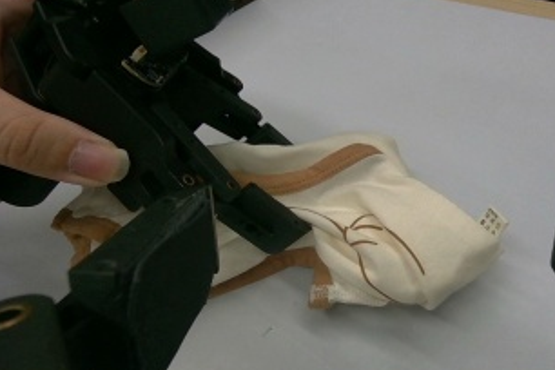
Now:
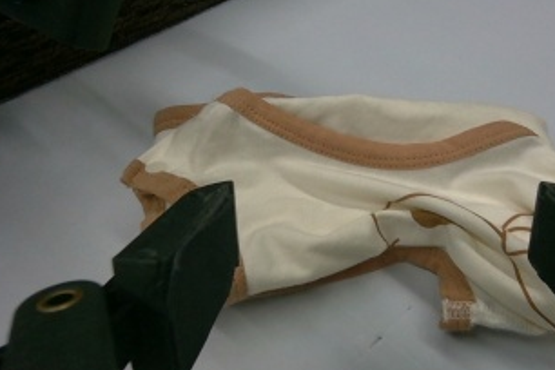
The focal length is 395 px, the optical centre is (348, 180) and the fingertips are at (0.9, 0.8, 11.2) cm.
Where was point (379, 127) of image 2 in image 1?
[258, 165]
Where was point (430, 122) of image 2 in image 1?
[297, 155]
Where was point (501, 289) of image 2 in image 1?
[348, 272]
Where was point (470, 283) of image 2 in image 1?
[329, 271]
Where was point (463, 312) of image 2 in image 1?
[323, 293]
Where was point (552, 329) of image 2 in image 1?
[386, 299]
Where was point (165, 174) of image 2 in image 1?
[90, 217]
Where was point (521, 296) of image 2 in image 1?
[360, 276]
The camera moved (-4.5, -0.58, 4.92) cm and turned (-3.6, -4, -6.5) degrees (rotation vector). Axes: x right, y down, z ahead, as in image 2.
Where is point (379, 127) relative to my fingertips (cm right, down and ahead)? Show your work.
In image 1: (258, 165)
Lens distortion: small
With the camera's turn undone = (258, 165) rotated by (3.6, 4, 6.5) degrees = (290, 132)
Disparity in x = 290 - 379 = -89 px
Pixels from centre = 290 - 348 = -58 px
Depth = (focal length * move right - pixels from centre * move ahead) / disparity = (395 * (-4.5) - (-58) * 4.92) / (-89) = (-1777.5 - (-285.36)) / (-89) = -1492.14 / (-89) = 16.8 cm
Right of the camera = (x - centre x) * depth / focal length = (379 - 348) * 16.8 / 395 = 1.3 cm
Down from the camera = (y - centre y) * depth / focal length = (127 - 180) * 16.8 / 395 = -2.3 cm
Offset = (right, down, depth) - fingertips = (1.3, -2.3, 16.8) - (0.9, 0.8, 11.2) = (0.4, -3.1, 5.6) cm
Is that point where the fingertips would close? no
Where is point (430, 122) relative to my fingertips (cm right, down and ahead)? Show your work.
In image 1: (297, 155)
Lens distortion: small
With the camera's turn undone = (297, 155) rotated by (3.6, 4, 6.5) degrees = (329, 126)
Disparity in x = 329 - 430 = -101 px
Pixels from centre = 329 - 348 = -19 px
Depth = (focal length * move right - pixels from centre * move ahead) / disparity = (395 * (-4.5) - (-19) * 4.92) / (-101) = (-1777.5 - (-93.48)) / (-101) = -1684.02 / (-101) = 16.7 cm
Right of the camera = (x - centre x) * depth / focal length = (430 - 348) * 16.7 / 395 = 3.5 cm
Down from the camera = (y - centre y) * depth / focal length = (122 - 180) * 16.7 / 395 = -2.5 cm
Offset = (right, down, depth) - fingertips = (3.5, -2.5, 16.7) - (0.9, 0.8, 11.2) = (2.6, -3.3, 5.5) cm
Is that point where the fingertips would close? no
